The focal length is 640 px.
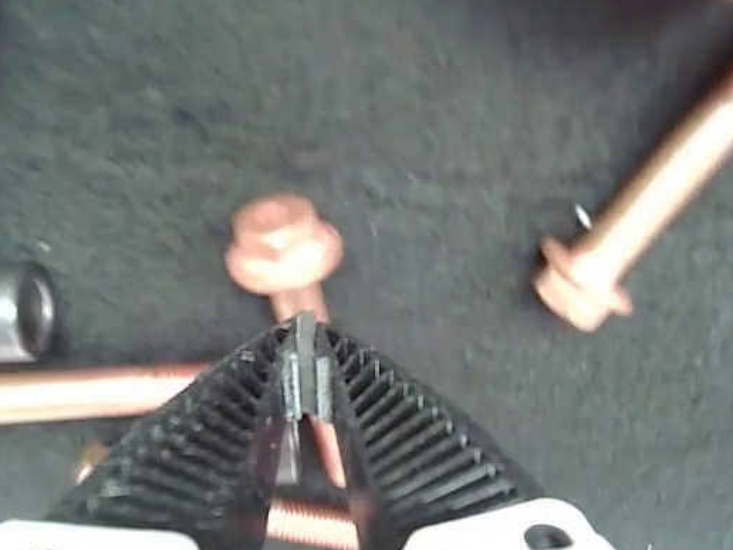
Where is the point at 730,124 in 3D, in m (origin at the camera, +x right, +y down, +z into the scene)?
(0.070, -0.029, 0.122)

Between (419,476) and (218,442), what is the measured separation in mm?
31

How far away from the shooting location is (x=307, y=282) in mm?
133

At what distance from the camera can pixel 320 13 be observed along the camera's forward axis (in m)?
0.122

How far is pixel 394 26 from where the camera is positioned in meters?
0.123

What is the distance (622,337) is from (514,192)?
44 mm

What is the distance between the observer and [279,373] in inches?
4.58

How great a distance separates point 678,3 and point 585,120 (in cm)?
2.7

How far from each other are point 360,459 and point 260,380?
2.7 centimetres

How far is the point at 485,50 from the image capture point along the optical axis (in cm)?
12.5

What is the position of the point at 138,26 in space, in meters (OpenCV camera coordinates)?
(-0.044, -0.048, 0.123)

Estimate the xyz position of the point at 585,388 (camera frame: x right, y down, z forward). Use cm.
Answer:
(5.2, 2.7, 15.3)

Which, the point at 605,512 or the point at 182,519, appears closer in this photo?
the point at 182,519

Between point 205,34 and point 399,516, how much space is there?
3.70 inches

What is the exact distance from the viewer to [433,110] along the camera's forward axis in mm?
129

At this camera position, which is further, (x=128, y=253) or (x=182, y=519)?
(x=128, y=253)

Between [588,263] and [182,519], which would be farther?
[588,263]

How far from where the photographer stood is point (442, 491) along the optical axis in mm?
90

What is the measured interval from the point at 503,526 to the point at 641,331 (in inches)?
3.30

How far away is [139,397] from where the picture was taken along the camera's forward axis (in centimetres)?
14.7

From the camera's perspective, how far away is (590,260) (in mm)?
133
